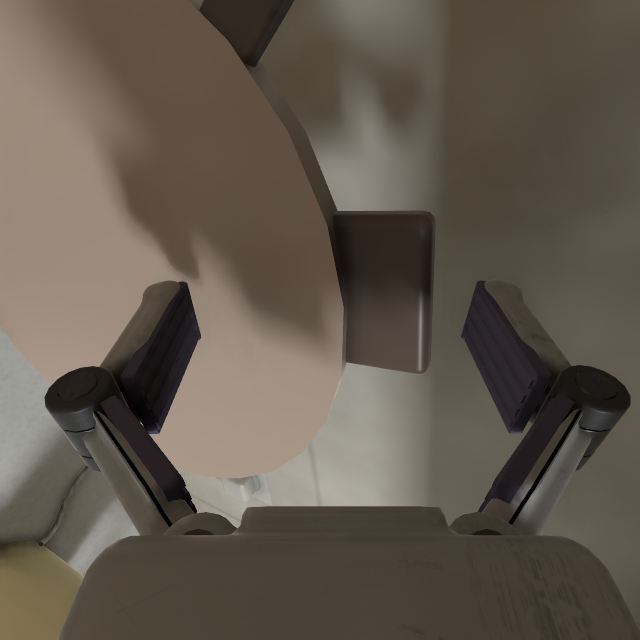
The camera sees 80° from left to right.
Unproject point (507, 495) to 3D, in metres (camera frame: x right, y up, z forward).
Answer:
(0.036, -0.034, 0.075)

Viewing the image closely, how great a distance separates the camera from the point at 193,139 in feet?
0.42

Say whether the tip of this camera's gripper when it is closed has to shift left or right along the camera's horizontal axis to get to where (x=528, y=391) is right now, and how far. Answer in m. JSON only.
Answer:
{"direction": "right", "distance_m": 0.050}

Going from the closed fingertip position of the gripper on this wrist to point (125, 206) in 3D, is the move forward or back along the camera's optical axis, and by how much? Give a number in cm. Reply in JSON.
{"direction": "forward", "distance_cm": 2.0}

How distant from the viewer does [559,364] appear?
97 millimetres

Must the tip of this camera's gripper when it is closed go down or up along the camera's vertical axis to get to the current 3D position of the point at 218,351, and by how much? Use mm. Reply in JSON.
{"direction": "down", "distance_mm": 19}

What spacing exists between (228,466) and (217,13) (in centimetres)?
20.3

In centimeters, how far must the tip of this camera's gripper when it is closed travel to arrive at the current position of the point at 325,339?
1.4

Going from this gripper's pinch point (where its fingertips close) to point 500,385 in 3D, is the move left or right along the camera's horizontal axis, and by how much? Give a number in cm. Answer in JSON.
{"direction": "right", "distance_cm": 4.9}

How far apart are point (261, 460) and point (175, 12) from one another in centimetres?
18.6

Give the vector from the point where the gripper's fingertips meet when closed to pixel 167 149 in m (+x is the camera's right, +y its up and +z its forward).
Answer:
(-0.057, 0.055, -0.002)

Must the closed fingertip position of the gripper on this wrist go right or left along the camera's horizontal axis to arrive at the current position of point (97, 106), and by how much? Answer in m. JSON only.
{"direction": "left", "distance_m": 0.084}

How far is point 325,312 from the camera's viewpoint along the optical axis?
13.9cm

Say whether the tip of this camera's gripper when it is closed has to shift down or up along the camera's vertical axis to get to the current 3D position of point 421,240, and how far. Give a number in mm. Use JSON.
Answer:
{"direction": "up", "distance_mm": 20}

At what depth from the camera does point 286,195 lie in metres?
0.12

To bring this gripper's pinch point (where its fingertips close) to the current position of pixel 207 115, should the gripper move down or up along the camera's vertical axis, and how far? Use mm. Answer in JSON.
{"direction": "up", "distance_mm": 61}

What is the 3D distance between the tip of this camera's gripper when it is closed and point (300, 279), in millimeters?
15

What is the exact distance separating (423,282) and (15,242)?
0.21m

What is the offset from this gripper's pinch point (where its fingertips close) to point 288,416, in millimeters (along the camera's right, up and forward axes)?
(-18, -48, 39)

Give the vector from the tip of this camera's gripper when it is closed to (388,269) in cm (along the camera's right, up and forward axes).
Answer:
(1.9, 1.2, -0.9)
